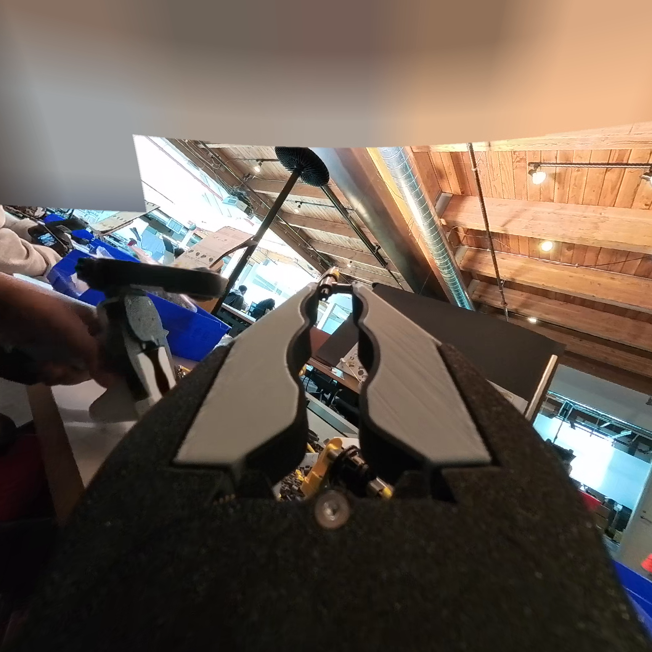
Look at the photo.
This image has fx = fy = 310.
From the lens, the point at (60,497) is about 24 cm away.
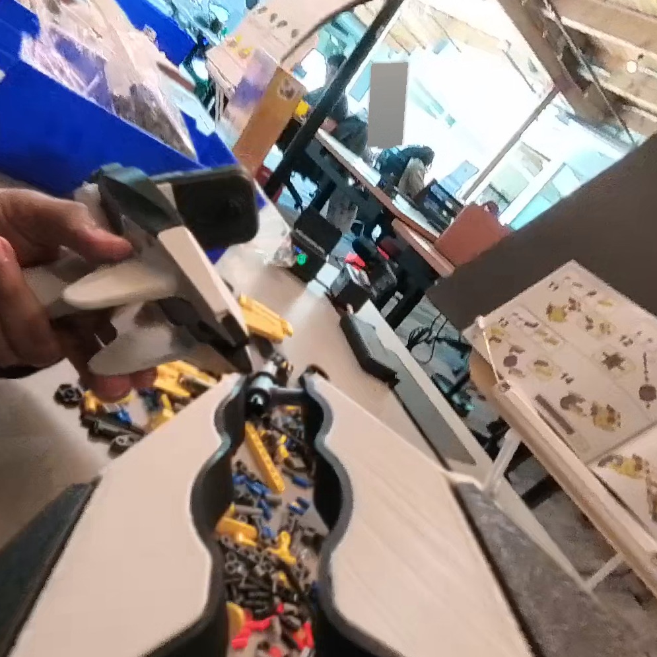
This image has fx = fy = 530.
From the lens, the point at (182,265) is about 22 cm away.
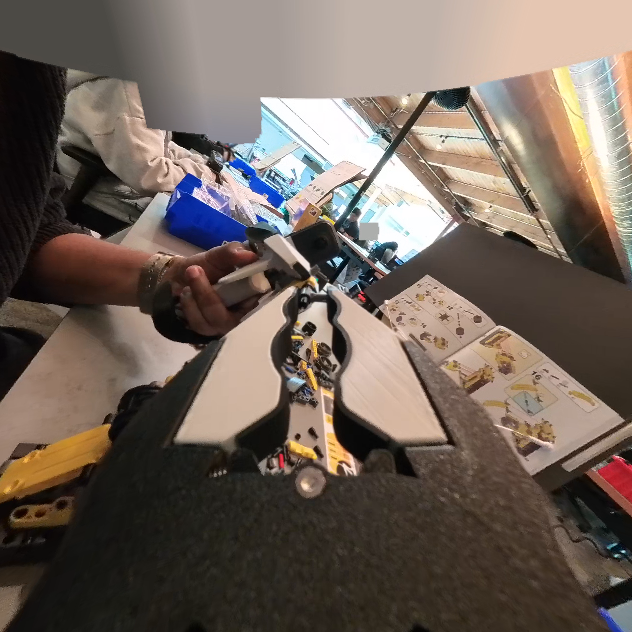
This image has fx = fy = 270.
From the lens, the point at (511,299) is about 45 cm away.
